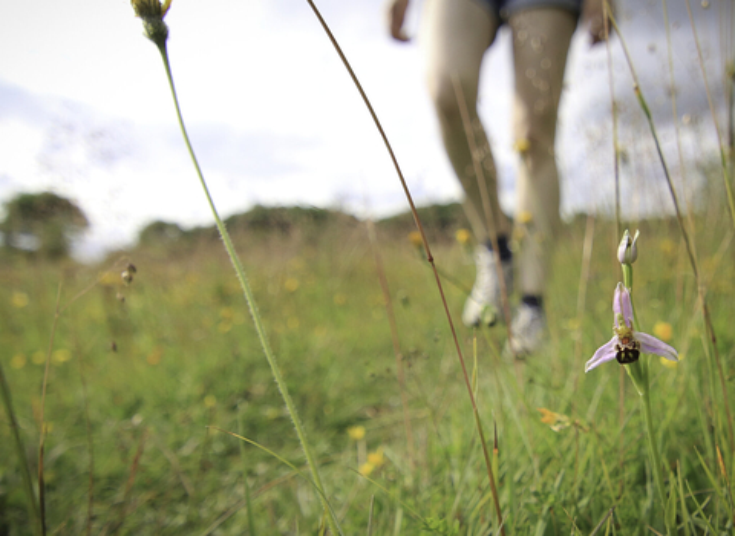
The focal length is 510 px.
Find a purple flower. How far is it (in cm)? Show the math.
Pixel: (628, 337)
Edges: (617, 284), (637, 359)
Size in pixels = √((637 - 617)² + (359 - 284)²) = 78 px
Actual size ≈ 2.2 cm
Depth = focal length × actual size / size in pixels = 510 × 2.2 / 78 = 14.4 cm
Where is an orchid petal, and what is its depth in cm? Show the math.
Pixel: (622, 305)
Edges: (620, 284), (628, 326)
Size in pixels = √((628 - 620)² + (326 - 284)²) = 43 px
Actual size ≈ 1.2 cm
Depth = focal length × actual size / size in pixels = 510 × 1.2 / 43 = 14.2 cm
